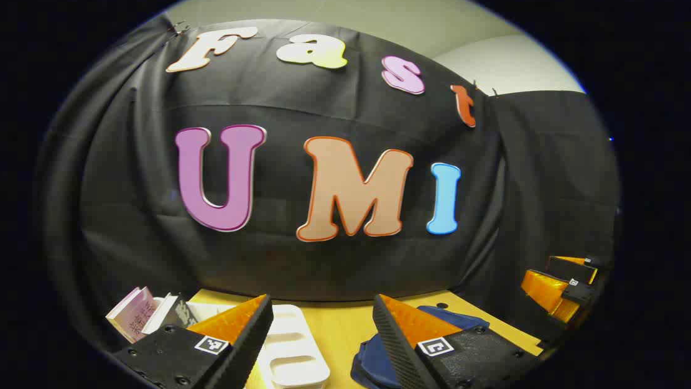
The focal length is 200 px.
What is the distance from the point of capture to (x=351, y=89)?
495 mm

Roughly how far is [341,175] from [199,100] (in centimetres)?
47.2

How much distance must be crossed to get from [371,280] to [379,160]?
0.442m

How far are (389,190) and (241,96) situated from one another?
50.6cm

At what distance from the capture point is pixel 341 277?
1.927ft

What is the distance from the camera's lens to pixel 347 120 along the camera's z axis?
0.500 metres

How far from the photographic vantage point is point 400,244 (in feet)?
1.997

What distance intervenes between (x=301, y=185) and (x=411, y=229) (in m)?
0.378

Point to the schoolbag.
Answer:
(379, 365)

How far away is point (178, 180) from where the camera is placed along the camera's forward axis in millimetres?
412

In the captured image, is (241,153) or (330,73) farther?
(330,73)

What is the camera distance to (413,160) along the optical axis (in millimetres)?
568

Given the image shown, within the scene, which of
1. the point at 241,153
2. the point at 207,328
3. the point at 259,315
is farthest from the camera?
the point at 241,153

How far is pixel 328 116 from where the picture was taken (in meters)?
0.486

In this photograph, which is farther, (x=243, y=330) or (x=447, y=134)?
(x=447, y=134)

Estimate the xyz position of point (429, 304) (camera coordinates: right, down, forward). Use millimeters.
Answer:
(367, 507, 659)

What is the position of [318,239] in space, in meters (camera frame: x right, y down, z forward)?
(-0.072, 0.140, 0.525)

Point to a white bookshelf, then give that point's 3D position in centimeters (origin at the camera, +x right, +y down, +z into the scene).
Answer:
(295,355), at (-7.8, 31.2, 22.4)

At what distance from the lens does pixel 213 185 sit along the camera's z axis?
42.9 centimetres
